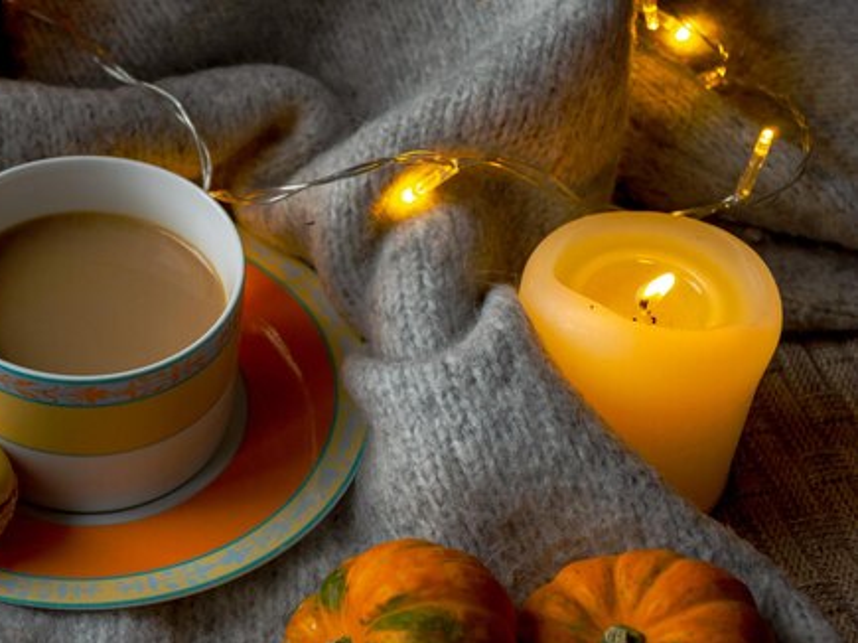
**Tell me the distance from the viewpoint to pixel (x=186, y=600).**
625 millimetres.

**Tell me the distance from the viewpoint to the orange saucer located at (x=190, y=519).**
628 millimetres.

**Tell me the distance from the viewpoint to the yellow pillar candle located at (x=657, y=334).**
606 millimetres.

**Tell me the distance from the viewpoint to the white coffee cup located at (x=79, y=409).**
598 millimetres.

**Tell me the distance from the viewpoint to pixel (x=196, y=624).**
622 millimetres.

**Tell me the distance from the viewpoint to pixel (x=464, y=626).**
553 millimetres.

